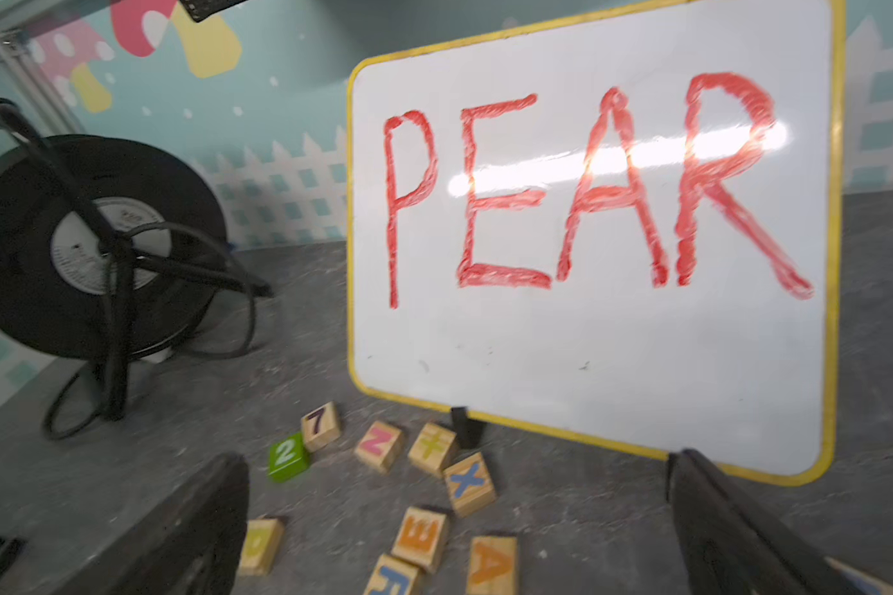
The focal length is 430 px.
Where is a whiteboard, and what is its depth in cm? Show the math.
Position in the image: (562, 336)
Opposite edges: (350, 218), (839, 229)
Size in pixels = sqrt((839 - 350)^2 + (229 - 218)^2) = 489 px
True size: about 34.6 cm
Distance = focal length * true size / size in pixels = 430 * 34.6 / 489 = 30.4 cm
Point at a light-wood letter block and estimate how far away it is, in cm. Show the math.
Position in the image: (421, 539)
Opposite edges: (400, 530), (444, 546)
Size in pixels = sqrt((444 - 400)^2 + (546 - 530)^2) = 47 px
True size: about 3.3 cm
Distance = focal length * true size / size in pixels = 430 * 3.3 / 47 = 30.2 cm
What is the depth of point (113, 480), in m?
0.431
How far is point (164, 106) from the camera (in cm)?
69.3
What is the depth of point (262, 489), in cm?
37.5
